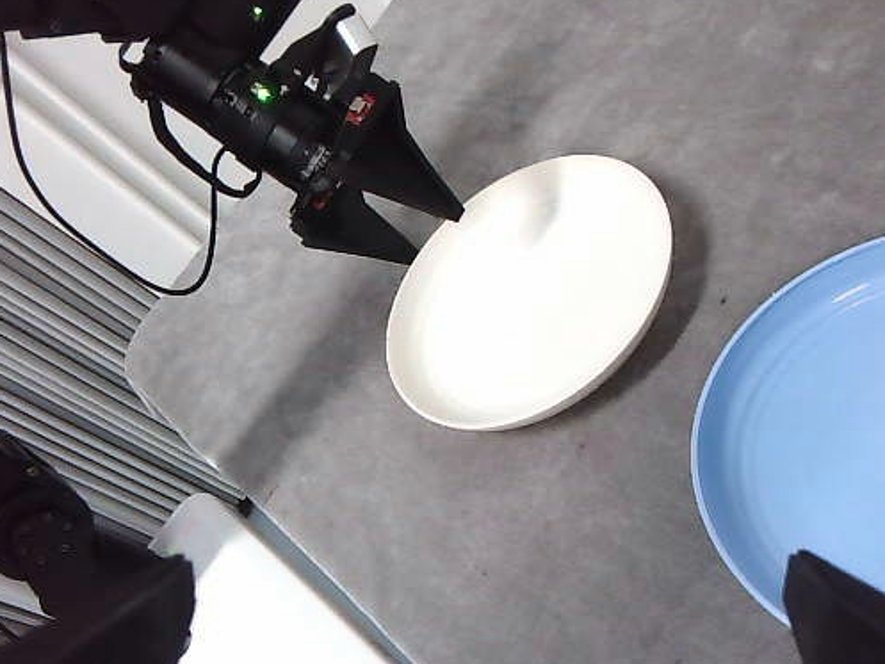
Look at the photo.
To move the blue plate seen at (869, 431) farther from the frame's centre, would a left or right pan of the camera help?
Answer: left
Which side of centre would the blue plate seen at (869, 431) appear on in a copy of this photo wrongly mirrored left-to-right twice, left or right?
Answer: right
